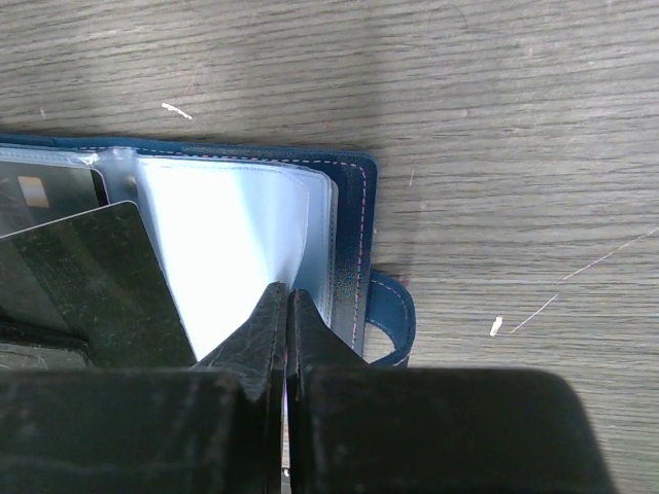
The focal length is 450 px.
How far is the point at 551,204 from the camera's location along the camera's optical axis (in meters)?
0.130

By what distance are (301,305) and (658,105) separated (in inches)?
4.01

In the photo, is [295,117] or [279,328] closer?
[279,328]

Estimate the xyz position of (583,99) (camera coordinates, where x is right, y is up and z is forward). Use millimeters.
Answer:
(63, 37, 115)

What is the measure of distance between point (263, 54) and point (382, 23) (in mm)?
32

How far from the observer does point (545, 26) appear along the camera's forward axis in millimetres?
108

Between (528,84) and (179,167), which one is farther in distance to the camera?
(179,167)

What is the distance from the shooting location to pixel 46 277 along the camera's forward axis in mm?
135

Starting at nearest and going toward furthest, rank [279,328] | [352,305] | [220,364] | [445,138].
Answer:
[220,364] < [279,328] < [445,138] < [352,305]

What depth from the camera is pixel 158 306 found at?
0.159 meters

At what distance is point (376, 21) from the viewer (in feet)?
0.367

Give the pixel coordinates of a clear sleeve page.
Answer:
(230, 237)

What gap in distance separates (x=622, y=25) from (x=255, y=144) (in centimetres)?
9.5

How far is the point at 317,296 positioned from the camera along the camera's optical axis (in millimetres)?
150

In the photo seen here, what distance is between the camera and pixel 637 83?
11.2 centimetres

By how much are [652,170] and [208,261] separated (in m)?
0.132

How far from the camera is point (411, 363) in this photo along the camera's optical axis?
0.553 ft

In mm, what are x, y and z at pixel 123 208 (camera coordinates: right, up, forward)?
(-68, 13, 141)
